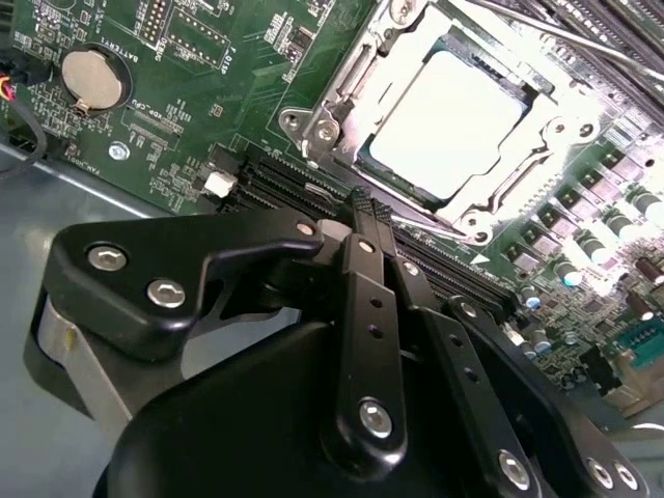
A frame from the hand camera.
Prompt: Is it the case that point (x=292, y=224) lies farther from the camera than the coin battery at (x=88, y=78)?
Response: No.

Prompt: Is it the case that point (x=49, y=382) lies farther from the camera than the cpu at (x=457, y=125)?
Response: No.

Prompt: Is it the case that point (x=564, y=219) lies farther from the camera than the socket at (x=342, y=104)?
Response: Yes.

